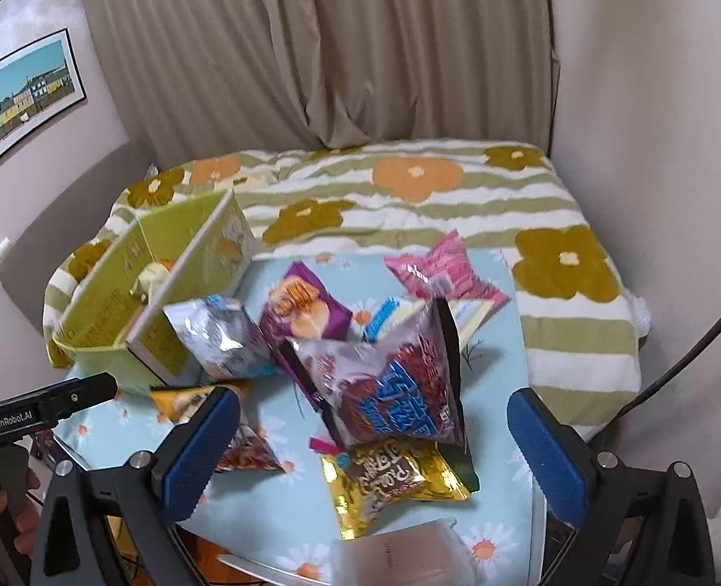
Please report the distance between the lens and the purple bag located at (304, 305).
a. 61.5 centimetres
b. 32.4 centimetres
b
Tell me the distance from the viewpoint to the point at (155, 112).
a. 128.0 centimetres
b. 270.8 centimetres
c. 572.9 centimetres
a
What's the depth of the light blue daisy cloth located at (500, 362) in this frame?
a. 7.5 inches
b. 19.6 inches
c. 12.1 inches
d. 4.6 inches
c
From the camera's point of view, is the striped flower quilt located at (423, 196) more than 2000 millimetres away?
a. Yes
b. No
b
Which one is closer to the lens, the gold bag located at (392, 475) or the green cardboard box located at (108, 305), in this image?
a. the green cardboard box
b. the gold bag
b
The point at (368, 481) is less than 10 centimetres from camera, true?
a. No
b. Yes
a
